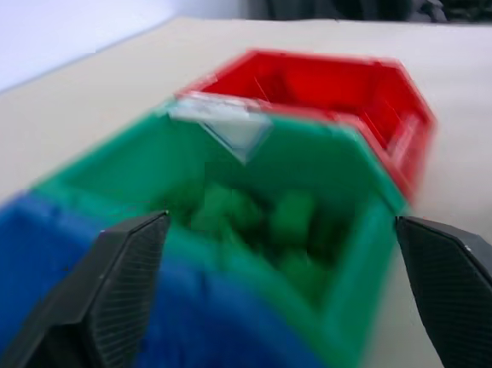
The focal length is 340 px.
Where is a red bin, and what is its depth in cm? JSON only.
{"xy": [370, 95], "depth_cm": 29.0}
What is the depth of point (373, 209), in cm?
18.7
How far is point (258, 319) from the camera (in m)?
0.105
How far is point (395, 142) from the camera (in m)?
0.247
